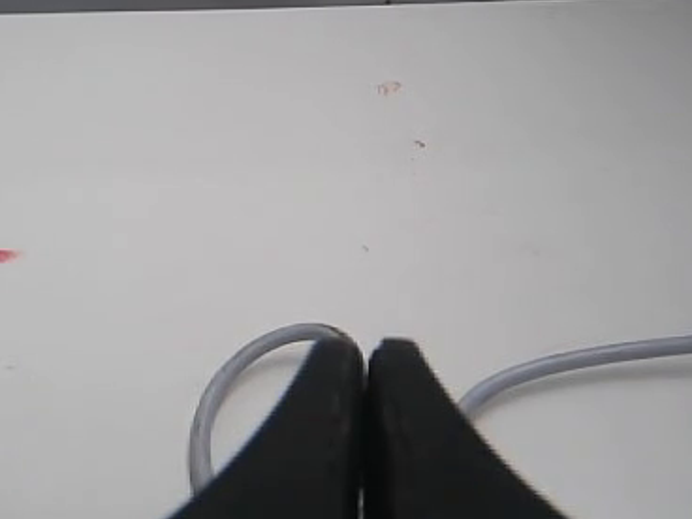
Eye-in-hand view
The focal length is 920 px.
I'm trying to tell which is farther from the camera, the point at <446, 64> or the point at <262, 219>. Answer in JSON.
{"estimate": "point at <446, 64>"}
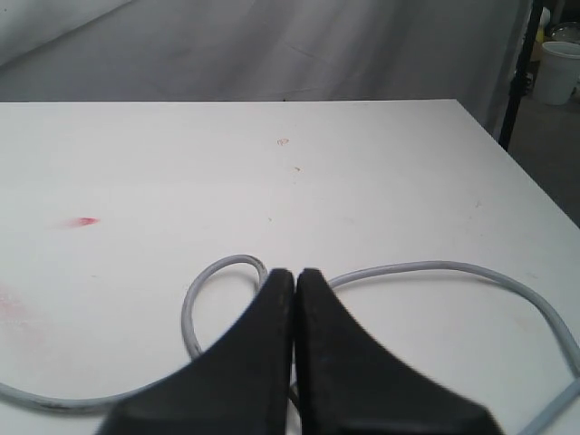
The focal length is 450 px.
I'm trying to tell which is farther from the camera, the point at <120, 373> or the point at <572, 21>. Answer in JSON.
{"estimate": "point at <572, 21>"}
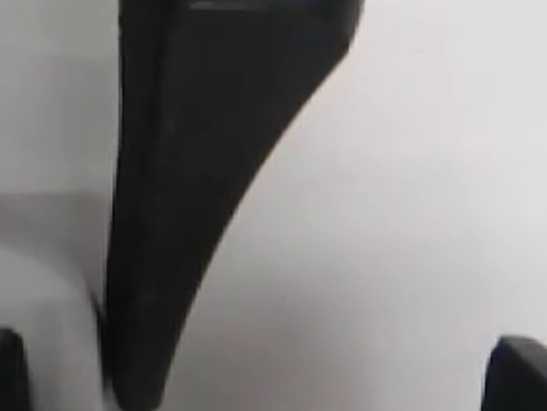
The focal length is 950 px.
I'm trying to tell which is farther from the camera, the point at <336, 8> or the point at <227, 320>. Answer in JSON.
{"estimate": "point at <227, 320>"}
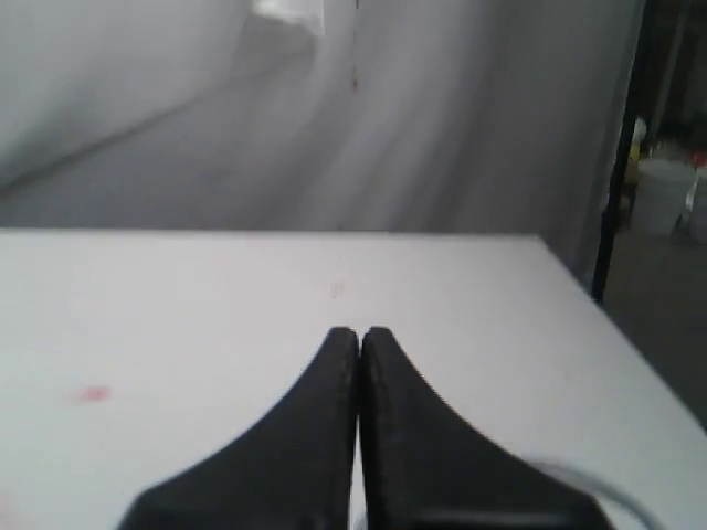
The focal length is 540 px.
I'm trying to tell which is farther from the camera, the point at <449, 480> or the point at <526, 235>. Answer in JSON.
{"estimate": "point at <526, 235>"}
